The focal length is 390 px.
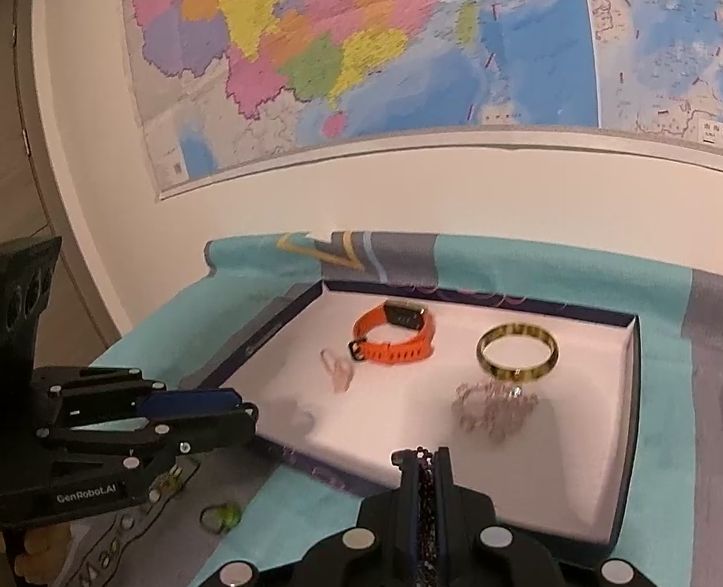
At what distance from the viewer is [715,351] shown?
0.691 feet

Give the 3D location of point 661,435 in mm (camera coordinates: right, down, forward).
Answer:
(181, 80, 173)

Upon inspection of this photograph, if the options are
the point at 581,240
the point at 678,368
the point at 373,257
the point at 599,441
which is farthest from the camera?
the point at 373,257

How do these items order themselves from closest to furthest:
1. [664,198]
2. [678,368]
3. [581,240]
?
[678,368] < [664,198] < [581,240]

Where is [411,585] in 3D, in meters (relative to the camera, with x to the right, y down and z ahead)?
(0.008, 0.055, 0.059)

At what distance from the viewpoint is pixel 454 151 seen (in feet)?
1.17

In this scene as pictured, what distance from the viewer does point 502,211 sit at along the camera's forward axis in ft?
1.16

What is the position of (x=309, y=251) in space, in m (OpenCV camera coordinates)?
(-0.068, -0.056, 0.510)

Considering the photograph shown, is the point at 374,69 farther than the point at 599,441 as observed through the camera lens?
Yes

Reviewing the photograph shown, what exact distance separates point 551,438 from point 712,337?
8.24 inches

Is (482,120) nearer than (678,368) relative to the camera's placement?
No

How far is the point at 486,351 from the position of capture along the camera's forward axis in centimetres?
28.4

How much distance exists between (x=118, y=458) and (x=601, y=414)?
26.3 cm

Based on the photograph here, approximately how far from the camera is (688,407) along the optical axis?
0.18m

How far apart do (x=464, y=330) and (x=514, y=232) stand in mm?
120

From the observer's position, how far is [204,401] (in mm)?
195

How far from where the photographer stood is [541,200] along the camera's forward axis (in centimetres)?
32.7

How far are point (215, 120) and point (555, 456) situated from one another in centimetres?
60.3

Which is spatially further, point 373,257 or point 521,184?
point 373,257

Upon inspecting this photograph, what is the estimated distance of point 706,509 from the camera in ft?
0.40

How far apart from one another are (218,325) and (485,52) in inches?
15.69

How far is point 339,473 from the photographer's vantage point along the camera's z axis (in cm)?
19.2

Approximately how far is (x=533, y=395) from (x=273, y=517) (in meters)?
0.18
